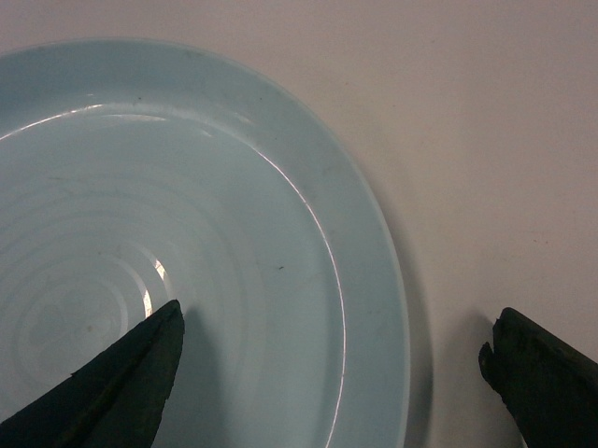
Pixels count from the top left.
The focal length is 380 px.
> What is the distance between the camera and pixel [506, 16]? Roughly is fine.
148mm.
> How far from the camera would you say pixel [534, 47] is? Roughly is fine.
143mm.
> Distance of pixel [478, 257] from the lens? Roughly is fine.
115mm.
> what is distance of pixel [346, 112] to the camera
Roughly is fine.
133mm.
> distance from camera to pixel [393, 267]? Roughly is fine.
102mm.
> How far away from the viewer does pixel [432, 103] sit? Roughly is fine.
135mm.
